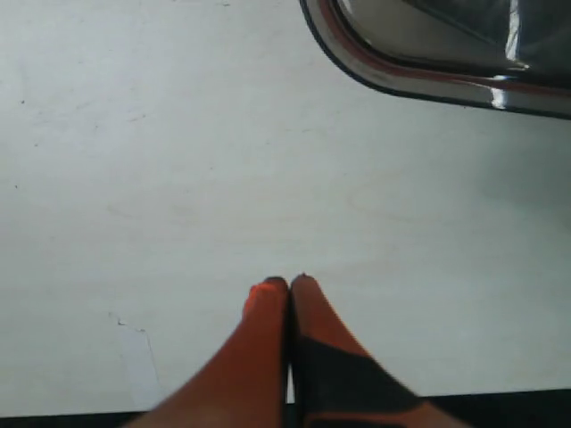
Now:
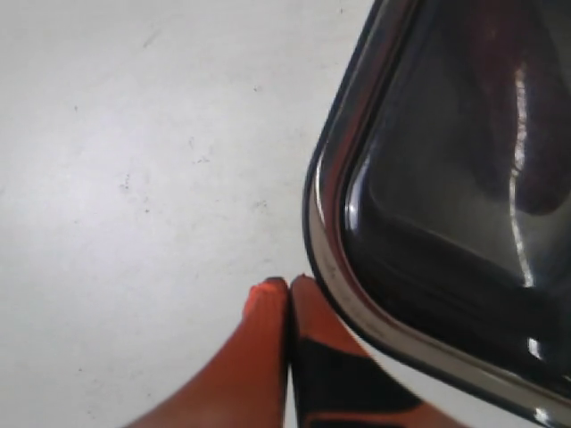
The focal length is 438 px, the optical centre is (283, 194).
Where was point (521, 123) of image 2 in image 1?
out of view
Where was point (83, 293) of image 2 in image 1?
[32, 25]
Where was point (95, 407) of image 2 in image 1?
[54, 143]
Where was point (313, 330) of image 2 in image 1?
on the gripper
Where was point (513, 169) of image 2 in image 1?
out of view
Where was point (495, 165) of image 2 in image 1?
out of view
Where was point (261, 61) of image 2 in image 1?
out of view
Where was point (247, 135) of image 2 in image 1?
out of view
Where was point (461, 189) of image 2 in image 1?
out of view
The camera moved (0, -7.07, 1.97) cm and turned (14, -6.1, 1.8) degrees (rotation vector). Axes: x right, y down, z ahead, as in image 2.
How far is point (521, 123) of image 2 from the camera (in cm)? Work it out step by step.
Same point in image 1: out of view, so can't triangulate
Depth by eye: about 16.5 cm
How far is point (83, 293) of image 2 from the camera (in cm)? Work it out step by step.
Same point in image 1: (32, 25)
Lens distortion: small
Corrected for the turn = (32, 25) rotated by (-14, 6.1, -1.8) degrees = (100, 151)
Parallax in y = 151 - 293 = -142 px
Pixels from centre = 151 - 194 = -43 px
Depth = (focal length * move down - pixels from centre * move ahead) / parallax = (438 * (-7.07) - (-43) * 1.97) / (-142) = (-3096.66 - (-84.71)) / (-142) = -3011.95 / (-142) = 21.2 cm
